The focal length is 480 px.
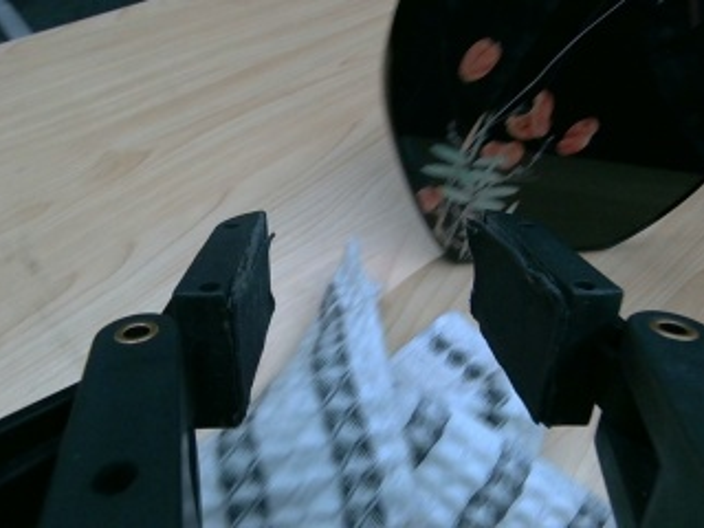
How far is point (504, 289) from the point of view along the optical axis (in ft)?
0.31

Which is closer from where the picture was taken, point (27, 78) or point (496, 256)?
point (496, 256)

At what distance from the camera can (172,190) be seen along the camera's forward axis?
290mm

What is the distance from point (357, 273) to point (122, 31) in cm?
33.0

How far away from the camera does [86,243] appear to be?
261mm

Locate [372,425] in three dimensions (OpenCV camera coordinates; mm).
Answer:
(7, 53, 157)

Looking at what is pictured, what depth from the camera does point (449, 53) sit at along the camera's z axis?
19.1cm

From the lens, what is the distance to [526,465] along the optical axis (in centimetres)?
17.4

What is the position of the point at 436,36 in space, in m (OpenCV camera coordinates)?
(0.033, -0.088, 0.186)

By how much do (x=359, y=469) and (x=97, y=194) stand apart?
230 mm

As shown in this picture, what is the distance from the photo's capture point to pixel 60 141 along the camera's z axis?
0.31 meters

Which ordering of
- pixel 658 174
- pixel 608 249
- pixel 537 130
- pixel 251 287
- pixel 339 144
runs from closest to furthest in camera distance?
1. pixel 251 287
2. pixel 537 130
3. pixel 658 174
4. pixel 608 249
5. pixel 339 144

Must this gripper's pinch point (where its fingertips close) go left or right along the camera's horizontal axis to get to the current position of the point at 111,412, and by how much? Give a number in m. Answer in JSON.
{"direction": "left", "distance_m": 0.032}

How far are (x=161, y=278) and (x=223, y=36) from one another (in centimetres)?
25.0

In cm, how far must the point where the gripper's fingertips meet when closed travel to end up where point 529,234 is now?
3.5

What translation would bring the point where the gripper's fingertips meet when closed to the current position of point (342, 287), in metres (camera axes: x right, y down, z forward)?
(-0.006, 0.015, 0.104)

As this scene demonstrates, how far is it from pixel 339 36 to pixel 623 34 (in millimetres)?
273

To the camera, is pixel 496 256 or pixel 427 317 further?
pixel 427 317

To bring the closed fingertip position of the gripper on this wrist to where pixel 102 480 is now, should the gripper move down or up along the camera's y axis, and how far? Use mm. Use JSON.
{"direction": "down", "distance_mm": 28}

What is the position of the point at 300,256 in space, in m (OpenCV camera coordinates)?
(-0.029, -0.004, 0.269)

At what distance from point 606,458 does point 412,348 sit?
16.3cm

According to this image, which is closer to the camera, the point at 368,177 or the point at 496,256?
the point at 496,256

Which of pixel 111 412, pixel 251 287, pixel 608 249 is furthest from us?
pixel 608 249

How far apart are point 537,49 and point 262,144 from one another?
18.7 centimetres

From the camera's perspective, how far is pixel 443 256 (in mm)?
277

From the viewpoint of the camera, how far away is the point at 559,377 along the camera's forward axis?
0.264 feet

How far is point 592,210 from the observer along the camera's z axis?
0.851 feet
